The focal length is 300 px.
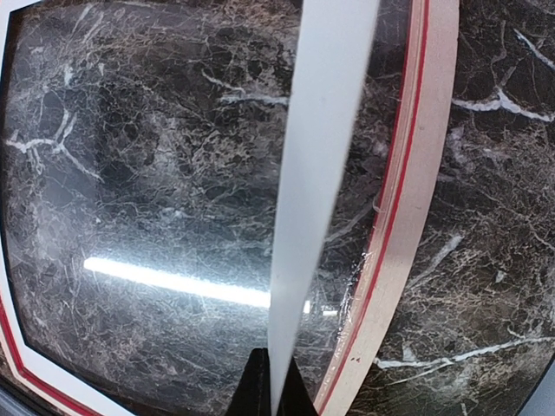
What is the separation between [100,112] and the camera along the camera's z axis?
0.154 meters

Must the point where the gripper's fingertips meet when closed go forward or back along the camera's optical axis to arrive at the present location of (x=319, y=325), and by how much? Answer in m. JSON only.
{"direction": "forward", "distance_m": 0.069}

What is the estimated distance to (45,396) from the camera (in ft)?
0.701

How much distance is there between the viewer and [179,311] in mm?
175

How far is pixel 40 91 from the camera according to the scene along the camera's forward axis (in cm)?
15.7

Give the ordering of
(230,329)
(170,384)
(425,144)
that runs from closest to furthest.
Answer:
1. (425,144)
2. (230,329)
3. (170,384)

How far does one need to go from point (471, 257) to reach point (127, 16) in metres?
0.247

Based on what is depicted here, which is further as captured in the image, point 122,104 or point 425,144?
point 122,104

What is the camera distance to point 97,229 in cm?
17.1

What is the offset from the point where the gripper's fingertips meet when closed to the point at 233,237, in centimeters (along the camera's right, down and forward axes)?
(-2.0, -3.7, 6.4)

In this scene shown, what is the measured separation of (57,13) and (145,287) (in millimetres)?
205

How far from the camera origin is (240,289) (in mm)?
165

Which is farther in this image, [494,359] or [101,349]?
[101,349]

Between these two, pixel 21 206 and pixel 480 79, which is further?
pixel 21 206

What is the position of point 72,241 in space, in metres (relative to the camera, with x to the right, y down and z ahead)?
(-0.139, 0.023, 0.177)

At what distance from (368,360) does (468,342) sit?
79 mm

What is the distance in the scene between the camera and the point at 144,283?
0.572ft

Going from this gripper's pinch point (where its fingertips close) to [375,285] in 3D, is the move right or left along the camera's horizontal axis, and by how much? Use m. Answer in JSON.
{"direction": "right", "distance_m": 0.050}

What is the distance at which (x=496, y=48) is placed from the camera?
11.4 cm

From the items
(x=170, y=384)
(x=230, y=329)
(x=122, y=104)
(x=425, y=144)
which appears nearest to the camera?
(x=425, y=144)

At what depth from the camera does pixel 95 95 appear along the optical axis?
152mm

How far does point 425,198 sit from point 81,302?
238 millimetres

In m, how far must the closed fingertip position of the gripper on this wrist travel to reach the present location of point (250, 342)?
0.086

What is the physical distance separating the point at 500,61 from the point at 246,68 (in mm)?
141

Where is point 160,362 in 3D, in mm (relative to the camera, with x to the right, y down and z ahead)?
(-80, 113, 189)

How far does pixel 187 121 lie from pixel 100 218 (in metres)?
0.086

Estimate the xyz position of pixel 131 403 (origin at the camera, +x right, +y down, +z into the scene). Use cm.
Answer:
(-12.5, 17.6, 20.9)
